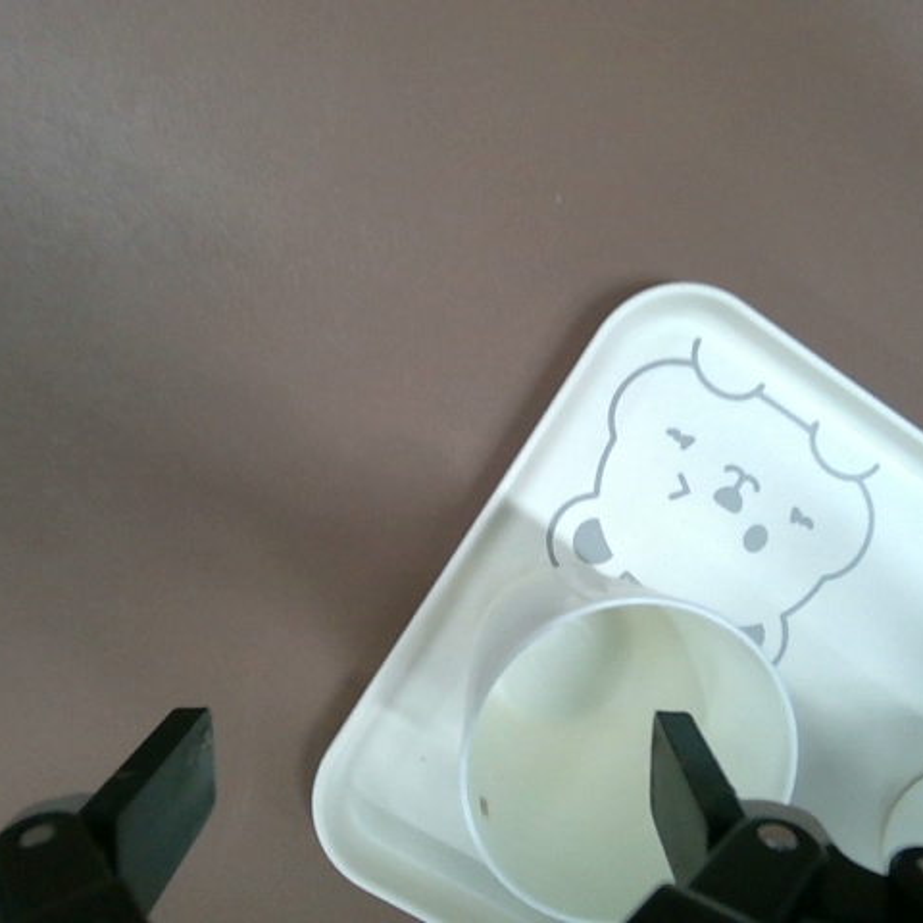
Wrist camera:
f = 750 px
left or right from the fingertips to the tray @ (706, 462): Right.
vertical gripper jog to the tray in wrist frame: Up by 0.06 m.
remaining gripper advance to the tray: 0.09 m.
